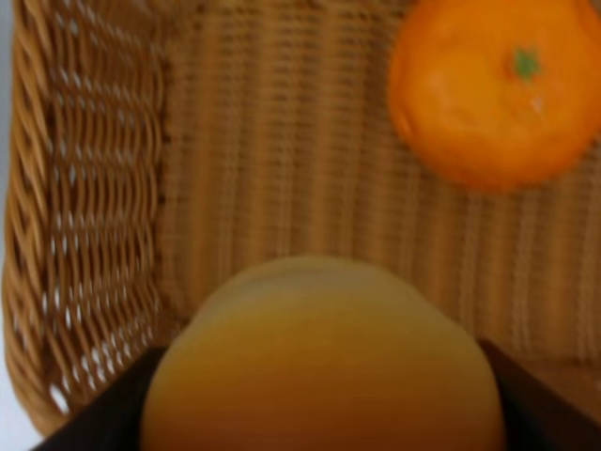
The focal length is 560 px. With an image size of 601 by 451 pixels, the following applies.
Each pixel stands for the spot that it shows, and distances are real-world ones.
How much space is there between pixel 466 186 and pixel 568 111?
0.039 m

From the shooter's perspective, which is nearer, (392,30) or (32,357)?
(32,357)

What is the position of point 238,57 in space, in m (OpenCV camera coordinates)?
(-0.026, -0.072, 0.240)

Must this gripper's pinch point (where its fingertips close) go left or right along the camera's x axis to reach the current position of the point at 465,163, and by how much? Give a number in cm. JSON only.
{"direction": "right", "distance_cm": 5.0}

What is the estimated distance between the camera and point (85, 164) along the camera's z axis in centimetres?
20.0

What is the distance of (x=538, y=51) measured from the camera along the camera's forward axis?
6.92 inches

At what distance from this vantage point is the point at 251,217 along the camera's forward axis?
239 millimetres

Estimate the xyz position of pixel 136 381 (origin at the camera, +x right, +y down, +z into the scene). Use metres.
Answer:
(-0.031, 0.029, 0.107)

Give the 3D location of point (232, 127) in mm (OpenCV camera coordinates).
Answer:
(-29, -43, 241)

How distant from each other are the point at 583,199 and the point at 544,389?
154mm

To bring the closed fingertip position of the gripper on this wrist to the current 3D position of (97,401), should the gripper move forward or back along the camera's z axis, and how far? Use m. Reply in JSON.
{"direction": "back", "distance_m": 0.025}

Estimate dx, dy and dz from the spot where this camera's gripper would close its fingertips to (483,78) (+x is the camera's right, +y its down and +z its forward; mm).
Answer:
(53, -77, 58)

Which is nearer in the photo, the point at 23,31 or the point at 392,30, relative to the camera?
the point at 23,31

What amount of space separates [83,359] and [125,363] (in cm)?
10.4

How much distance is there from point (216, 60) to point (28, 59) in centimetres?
8.2

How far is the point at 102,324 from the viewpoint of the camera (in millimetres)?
209

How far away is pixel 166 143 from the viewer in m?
0.244

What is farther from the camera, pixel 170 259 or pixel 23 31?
pixel 170 259

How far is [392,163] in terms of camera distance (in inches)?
9.37

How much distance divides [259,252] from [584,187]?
0.134m

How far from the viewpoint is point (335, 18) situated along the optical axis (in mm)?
235

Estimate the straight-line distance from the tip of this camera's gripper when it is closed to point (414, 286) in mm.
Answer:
124

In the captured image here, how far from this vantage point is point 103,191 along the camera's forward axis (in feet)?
0.689

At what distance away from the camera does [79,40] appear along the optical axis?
19.3 cm

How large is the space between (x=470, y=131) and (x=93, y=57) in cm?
13.1
